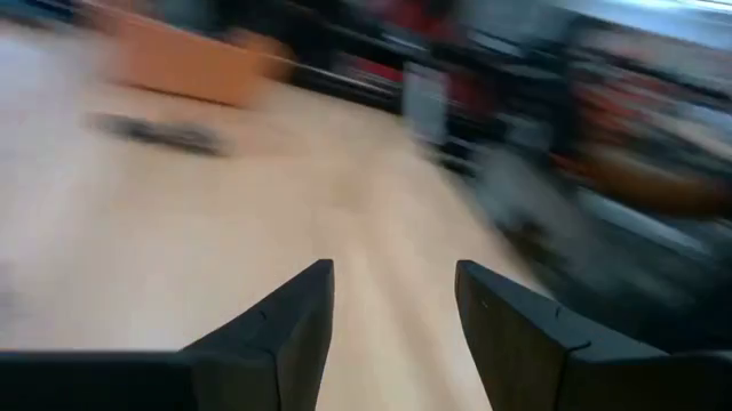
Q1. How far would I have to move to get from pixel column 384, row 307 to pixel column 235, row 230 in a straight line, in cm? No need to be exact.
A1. Around 14cm.

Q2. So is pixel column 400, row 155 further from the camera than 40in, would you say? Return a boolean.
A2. False

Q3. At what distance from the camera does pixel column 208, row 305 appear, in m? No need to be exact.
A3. It's roughly 0.24m from the lens.

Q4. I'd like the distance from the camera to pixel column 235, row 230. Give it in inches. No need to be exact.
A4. Pixel column 235, row 230 sits about 12in away.

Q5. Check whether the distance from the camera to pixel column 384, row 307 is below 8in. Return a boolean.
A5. False

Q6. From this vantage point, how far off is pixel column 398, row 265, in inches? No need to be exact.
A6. Somewhere near 14in.

